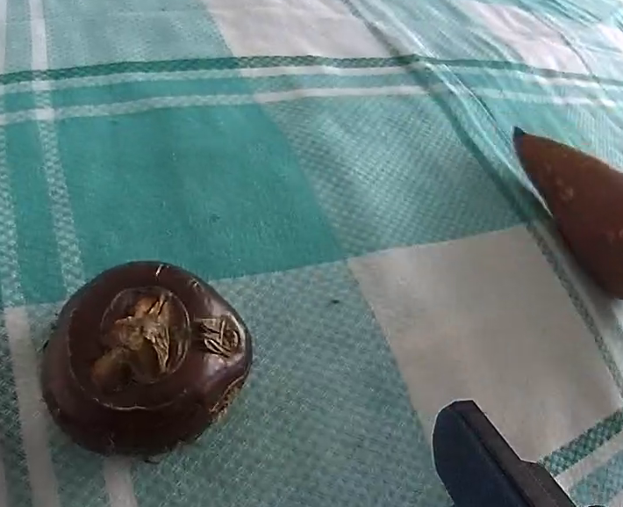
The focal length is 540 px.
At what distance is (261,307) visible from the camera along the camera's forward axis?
141 millimetres

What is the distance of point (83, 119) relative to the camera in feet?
0.535

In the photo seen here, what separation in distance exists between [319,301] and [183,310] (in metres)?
0.047

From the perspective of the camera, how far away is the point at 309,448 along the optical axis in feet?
0.402

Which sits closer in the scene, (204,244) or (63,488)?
(63,488)

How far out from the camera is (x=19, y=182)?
141mm

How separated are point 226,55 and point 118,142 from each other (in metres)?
0.068

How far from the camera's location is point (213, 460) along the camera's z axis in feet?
0.374

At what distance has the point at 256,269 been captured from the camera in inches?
5.83

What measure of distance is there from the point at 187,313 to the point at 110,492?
43 millimetres

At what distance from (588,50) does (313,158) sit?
0.963ft

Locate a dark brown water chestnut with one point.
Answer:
(149,356)

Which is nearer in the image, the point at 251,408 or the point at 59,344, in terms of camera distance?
the point at 59,344

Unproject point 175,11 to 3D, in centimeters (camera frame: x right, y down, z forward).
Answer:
(-5.6, -10.6, 21.6)

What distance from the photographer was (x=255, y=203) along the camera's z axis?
16.1 centimetres

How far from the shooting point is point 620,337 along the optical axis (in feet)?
0.580

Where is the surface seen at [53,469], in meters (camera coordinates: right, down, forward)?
(-0.054, 0.047, 0.101)

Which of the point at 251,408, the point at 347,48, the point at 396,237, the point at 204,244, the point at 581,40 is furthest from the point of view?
the point at 581,40

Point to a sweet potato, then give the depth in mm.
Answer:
[600, 220], 177 mm

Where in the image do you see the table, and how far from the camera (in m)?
(304, 17), 0.242 m
